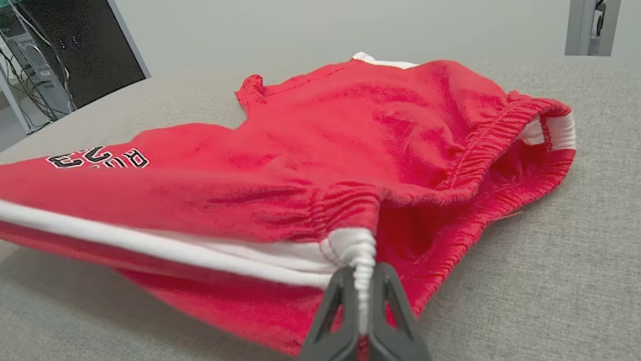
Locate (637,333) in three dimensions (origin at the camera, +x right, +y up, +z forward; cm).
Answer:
(11.7, -5.6, 13.6)

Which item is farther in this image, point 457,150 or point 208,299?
point 457,150

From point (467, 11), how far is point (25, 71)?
158.0 centimetres

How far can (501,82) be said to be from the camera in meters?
0.339

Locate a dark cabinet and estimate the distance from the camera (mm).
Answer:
[65,31], 1674 mm

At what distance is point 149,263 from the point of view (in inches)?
6.22

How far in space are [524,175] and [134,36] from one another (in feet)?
3.575

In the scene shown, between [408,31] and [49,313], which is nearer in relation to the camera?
[49,313]

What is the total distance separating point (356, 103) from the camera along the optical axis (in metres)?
0.326

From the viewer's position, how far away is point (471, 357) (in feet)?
0.488

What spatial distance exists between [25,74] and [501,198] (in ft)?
6.087

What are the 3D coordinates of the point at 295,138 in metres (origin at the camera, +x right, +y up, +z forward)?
(-0.017, 0.028, 0.291)

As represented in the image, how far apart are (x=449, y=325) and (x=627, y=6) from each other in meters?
0.637

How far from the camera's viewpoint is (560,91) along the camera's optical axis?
302 millimetres

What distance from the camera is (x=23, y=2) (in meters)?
1.479

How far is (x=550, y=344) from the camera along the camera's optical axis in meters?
0.143

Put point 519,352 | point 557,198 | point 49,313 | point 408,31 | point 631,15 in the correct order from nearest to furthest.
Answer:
1. point 519,352
2. point 557,198
3. point 49,313
4. point 631,15
5. point 408,31

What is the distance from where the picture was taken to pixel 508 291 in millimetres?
165
